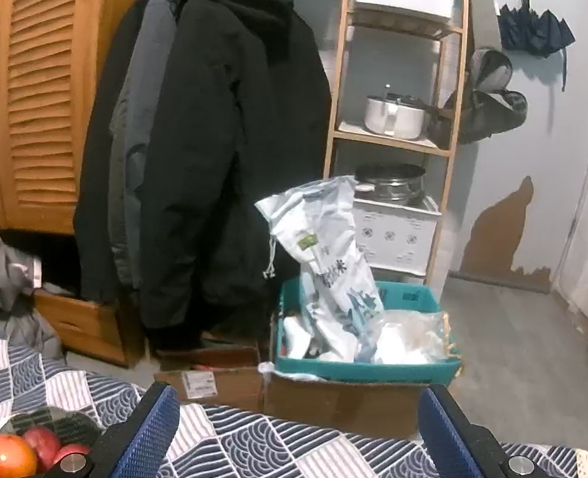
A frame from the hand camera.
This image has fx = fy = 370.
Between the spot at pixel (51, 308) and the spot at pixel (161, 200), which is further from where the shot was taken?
the spot at pixel (51, 308)
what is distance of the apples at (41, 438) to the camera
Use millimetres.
331 millimetres
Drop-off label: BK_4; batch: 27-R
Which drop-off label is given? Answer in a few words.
BK_4
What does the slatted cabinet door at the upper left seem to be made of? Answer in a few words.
Wood
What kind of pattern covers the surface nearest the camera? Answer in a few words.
Dark blue and white geometric pattern
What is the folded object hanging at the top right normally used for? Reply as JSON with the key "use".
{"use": "keeping off rain"}
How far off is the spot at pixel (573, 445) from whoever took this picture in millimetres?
788 millimetres
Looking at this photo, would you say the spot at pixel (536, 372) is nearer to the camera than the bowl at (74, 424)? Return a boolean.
false
